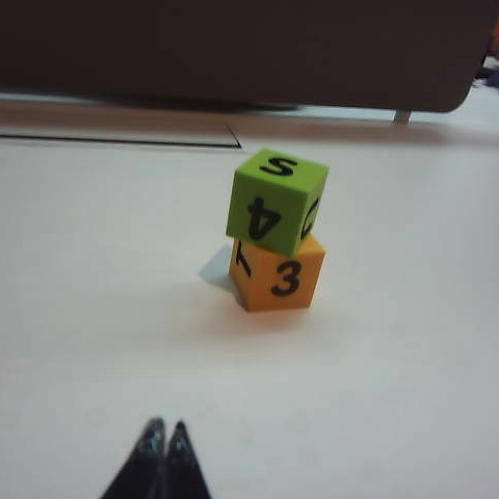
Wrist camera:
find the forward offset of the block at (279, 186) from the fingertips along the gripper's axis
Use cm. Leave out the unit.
21.6

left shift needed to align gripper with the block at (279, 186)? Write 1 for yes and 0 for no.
0

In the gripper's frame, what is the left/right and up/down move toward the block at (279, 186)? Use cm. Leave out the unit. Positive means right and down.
[4.8, 3.0]

